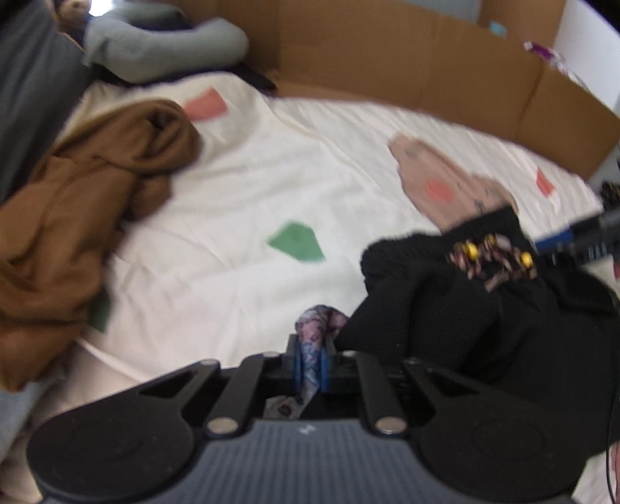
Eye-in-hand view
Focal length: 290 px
(1) Given 90 mm, is the surface at (238, 335) nearer the camera than that?
A) Yes B) No
Solution: B)
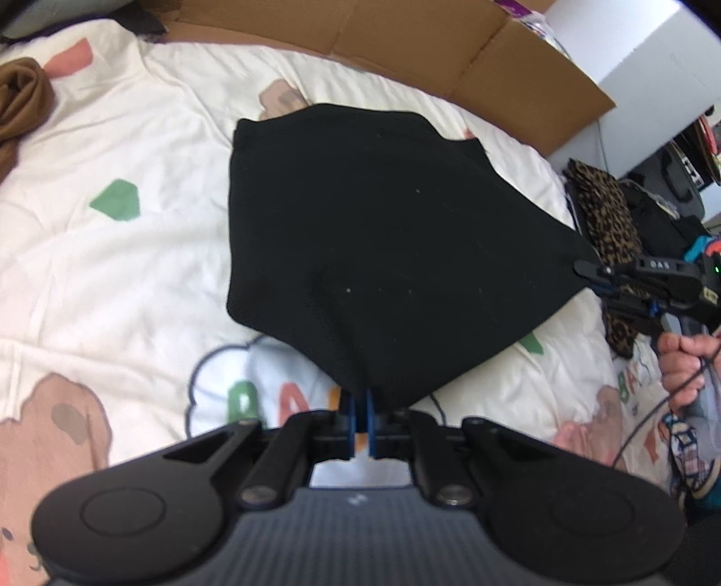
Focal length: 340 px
(2) Given 400 mm, is the surface at (178, 330) nearer the camera than that?
A) Yes B) No
Solution: A)
